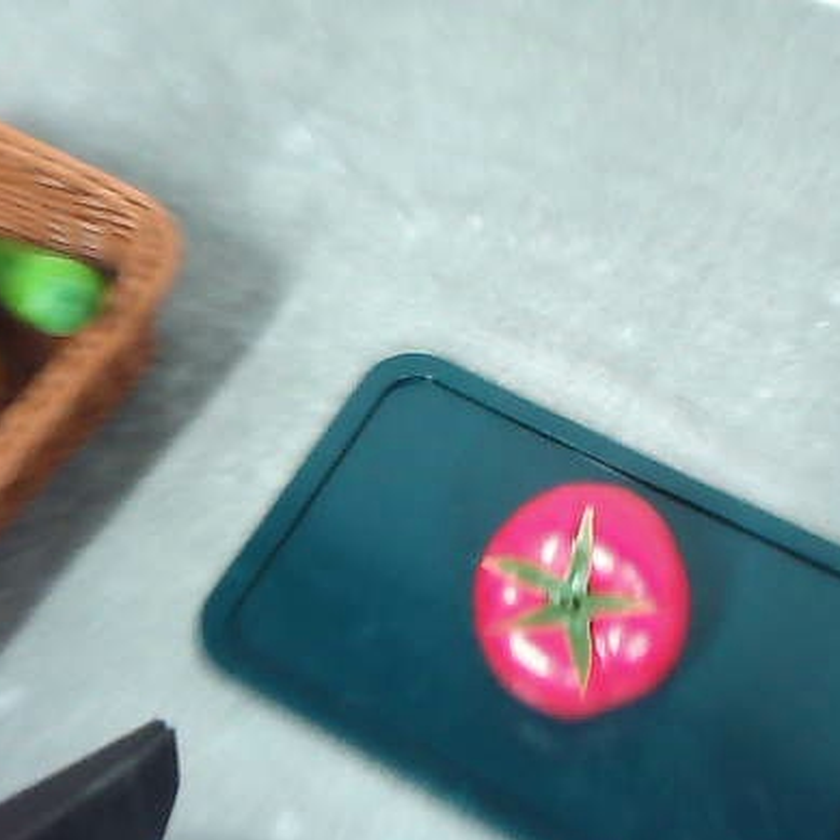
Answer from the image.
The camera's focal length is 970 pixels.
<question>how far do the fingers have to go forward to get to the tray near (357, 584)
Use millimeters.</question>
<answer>251 mm from the fingertips.</answer>
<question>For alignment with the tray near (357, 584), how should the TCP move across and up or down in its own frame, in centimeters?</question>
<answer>Move 7.2 cm left and 9.5 cm down.</answer>
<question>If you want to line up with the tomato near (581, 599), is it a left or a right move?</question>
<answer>The tomato near (581, 599)? right.</answer>
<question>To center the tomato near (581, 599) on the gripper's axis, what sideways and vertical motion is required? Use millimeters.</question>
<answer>Go 14 mm right and 67 mm down.</answer>
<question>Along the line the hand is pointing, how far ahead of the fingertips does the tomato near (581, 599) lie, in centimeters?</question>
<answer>Looks like 17.9 cm.</answer>
